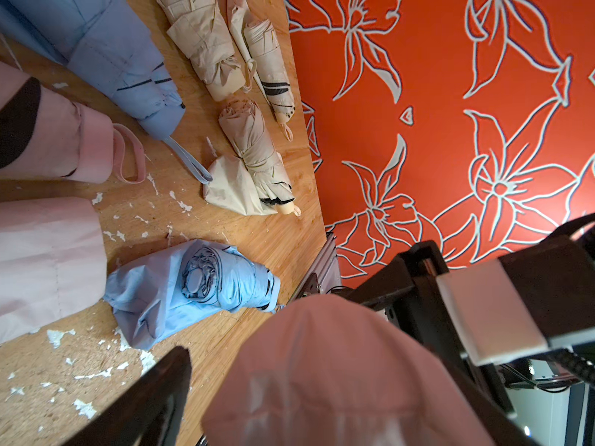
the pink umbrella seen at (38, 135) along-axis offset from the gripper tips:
9.6 centimeters
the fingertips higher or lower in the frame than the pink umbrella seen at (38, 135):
Lower
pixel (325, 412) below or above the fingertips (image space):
Below
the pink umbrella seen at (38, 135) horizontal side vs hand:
Left
